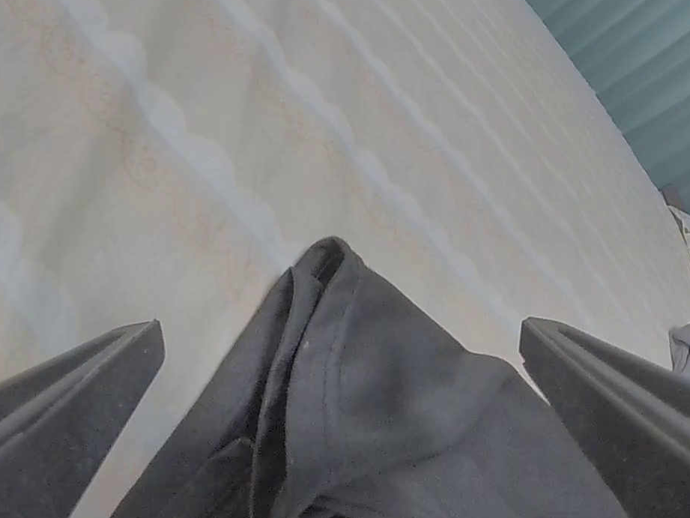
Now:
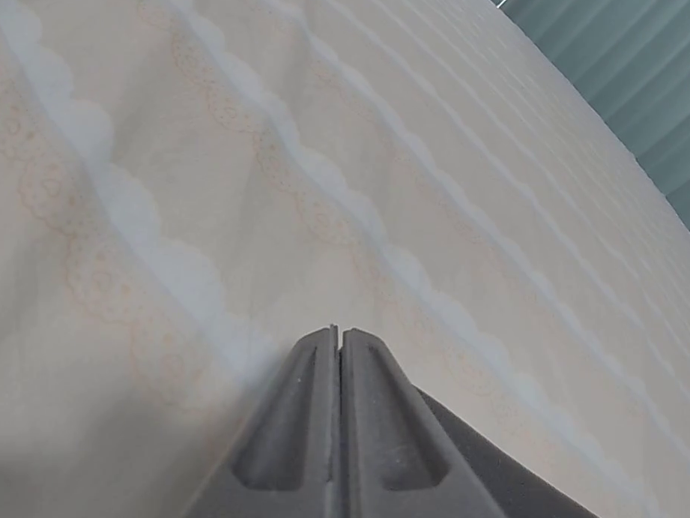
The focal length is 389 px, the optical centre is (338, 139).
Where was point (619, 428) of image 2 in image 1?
[545, 314]
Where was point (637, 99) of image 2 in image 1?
[606, 36]
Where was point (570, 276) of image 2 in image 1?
[510, 186]
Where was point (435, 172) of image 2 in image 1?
[396, 91]
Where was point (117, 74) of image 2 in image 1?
[140, 9]
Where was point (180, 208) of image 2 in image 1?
[200, 113]
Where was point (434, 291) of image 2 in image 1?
[390, 182]
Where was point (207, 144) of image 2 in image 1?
[215, 64]
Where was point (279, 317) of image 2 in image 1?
[274, 191]
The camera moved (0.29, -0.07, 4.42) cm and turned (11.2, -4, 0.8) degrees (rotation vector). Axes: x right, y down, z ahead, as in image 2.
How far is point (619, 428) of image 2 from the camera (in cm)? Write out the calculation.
In image 1: (545, 314)
Lens distortion: too large to triangulate
Depth ≈ 16.5 cm
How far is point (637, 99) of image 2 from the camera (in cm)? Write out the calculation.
In image 1: (606, 36)
Lens distortion: too large to triangulate
Depth ≈ 117.2 cm
